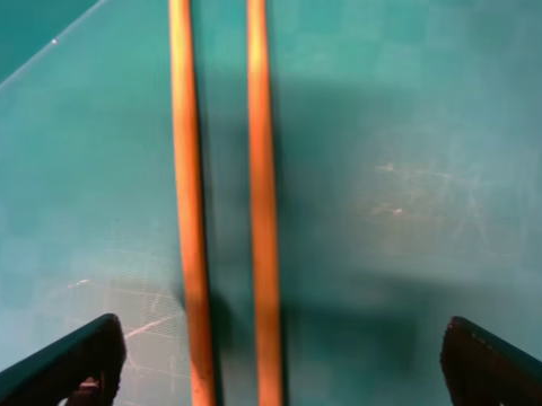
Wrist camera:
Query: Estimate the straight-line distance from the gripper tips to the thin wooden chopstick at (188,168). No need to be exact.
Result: 6 centimeters
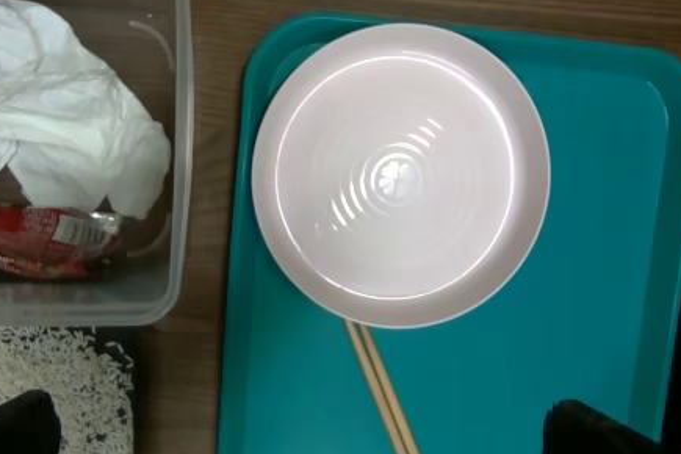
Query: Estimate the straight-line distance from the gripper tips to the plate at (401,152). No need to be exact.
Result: 26 centimeters
